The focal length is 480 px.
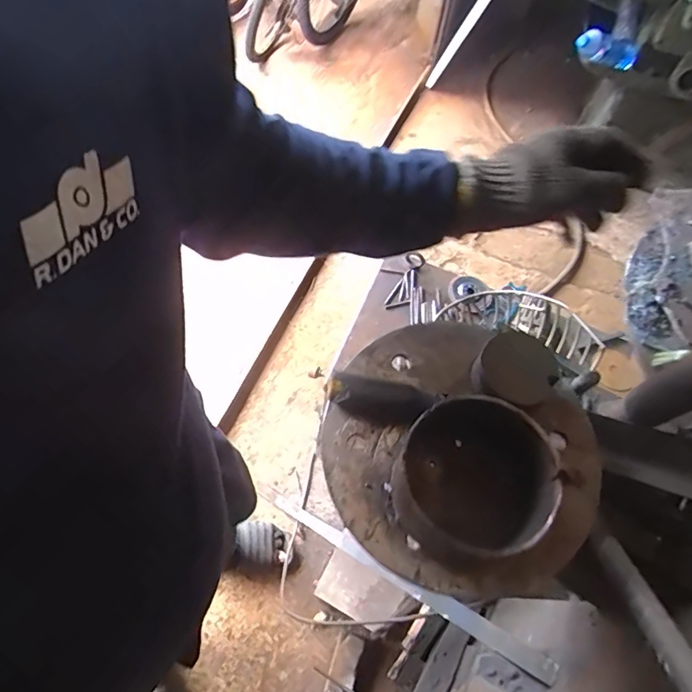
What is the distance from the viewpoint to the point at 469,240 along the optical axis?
63.33 inches

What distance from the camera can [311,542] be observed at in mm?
1181

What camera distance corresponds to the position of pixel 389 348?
1.557ft

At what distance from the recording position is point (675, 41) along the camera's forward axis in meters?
1.34

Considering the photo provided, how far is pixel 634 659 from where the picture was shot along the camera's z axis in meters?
0.47

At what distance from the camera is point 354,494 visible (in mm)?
408

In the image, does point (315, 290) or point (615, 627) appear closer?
point (615, 627)

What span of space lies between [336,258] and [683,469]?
1222 mm

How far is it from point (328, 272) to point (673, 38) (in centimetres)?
114.9

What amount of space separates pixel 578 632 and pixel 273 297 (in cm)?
117.4

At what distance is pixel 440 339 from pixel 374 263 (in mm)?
997

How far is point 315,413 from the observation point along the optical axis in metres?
1.31

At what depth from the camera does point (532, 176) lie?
38.9 centimetres

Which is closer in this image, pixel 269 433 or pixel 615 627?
pixel 615 627

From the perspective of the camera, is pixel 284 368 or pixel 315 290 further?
pixel 315 290

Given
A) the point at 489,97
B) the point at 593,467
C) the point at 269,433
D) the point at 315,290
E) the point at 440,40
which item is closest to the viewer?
the point at 593,467

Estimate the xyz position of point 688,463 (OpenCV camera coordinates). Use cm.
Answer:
(32.1, 11.0, 45.3)

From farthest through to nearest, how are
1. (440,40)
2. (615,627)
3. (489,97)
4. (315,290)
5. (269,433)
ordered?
(489,97), (440,40), (315,290), (269,433), (615,627)

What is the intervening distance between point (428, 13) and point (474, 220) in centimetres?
193.4

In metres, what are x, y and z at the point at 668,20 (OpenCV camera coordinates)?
(0.854, -0.860, 1.277)

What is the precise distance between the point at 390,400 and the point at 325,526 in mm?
672

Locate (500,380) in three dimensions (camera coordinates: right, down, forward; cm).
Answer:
(13.8, 3.1, 43.2)

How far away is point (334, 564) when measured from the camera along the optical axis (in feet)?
3.52
